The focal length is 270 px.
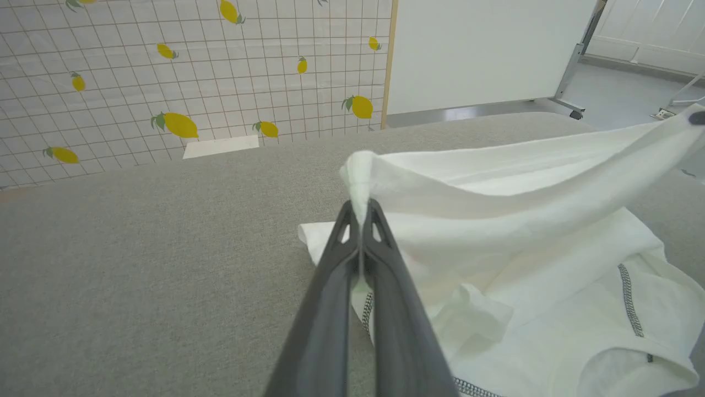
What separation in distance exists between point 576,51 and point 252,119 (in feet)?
5.400

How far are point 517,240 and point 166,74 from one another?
2.973 feet

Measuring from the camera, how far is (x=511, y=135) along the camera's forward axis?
0.479m

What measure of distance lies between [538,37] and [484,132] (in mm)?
1160

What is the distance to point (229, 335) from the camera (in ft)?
0.680

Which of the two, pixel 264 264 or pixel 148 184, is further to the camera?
pixel 148 184

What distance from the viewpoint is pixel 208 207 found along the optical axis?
1.031 ft

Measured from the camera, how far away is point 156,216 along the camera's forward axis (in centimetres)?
30.3

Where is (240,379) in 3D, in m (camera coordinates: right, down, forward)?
(-0.079, 0.135, 0.186)

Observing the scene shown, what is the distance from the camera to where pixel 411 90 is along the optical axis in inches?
46.95

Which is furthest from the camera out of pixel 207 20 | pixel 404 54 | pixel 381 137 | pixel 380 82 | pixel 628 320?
pixel 404 54

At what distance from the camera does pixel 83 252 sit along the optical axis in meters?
0.263

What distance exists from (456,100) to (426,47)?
1.084ft

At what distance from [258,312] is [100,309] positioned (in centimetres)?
13.6

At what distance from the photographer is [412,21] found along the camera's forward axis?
3.327ft

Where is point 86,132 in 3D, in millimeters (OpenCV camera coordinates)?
(-773, -164, 754)

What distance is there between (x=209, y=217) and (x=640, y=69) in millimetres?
3548

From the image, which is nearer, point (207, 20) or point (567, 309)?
point (567, 309)

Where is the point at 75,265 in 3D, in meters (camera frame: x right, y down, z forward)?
(-0.271, 0.076, 0.251)

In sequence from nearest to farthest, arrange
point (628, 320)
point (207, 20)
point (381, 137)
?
point (628, 320) < point (381, 137) < point (207, 20)

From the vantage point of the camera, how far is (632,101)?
5.636 feet

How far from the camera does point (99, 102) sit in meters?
0.720

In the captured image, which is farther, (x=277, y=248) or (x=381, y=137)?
(x=381, y=137)
